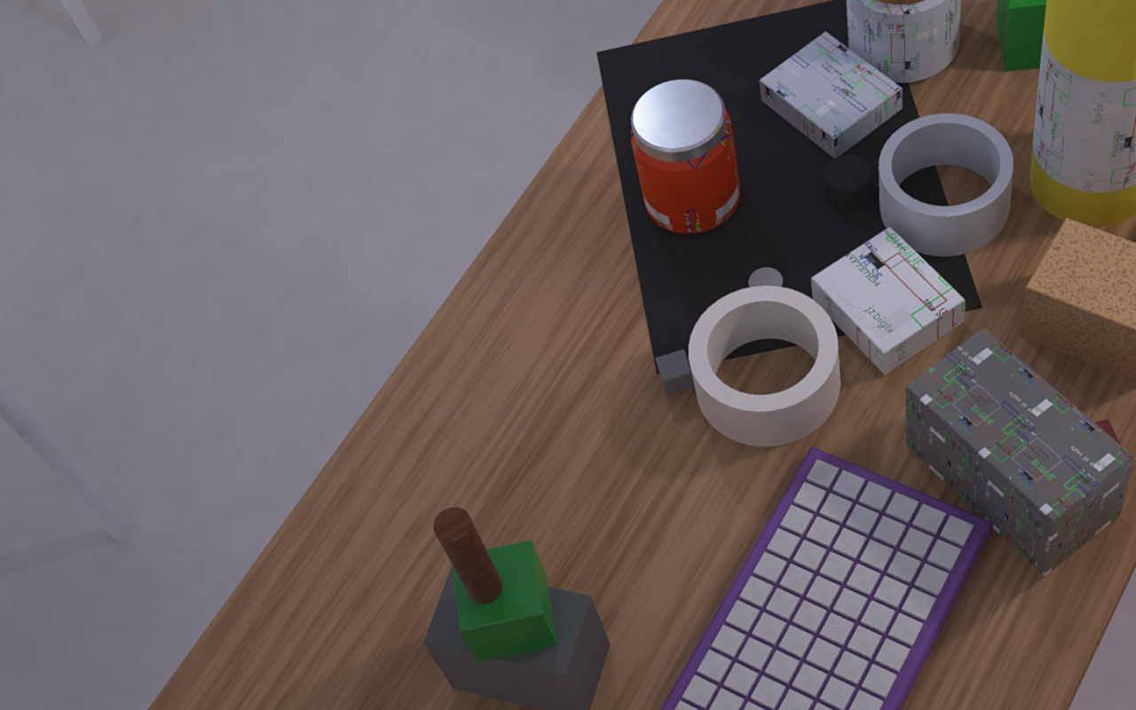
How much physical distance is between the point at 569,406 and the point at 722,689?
248 millimetres

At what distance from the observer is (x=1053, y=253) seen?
1.094 meters

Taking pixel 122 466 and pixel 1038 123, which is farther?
pixel 122 466

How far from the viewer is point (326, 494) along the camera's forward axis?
116.4 centimetres

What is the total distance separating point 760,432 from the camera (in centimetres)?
110.6

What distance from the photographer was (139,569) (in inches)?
88.65

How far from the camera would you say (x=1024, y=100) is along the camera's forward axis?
1243mm

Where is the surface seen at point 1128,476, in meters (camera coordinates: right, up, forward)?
(0.345, -0.075, 1.004)

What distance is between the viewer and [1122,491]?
1017 millimetres

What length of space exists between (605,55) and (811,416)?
39.8 centimetres

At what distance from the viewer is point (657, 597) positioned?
107.7cm

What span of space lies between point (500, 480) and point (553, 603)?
162mm

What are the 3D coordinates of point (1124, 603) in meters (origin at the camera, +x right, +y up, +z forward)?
(0.676, -0.301, 1.981)

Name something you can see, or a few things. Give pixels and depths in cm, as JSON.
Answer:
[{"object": "coin", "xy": [765, 278], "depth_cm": 119.4}, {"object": "box", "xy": [1016, 450], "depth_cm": 100.1}]

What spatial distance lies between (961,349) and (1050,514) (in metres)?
0.127

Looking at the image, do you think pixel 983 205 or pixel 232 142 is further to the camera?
pixel 232 142

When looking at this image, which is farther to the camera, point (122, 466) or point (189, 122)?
point (189, 122)

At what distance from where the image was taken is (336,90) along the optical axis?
2.675m
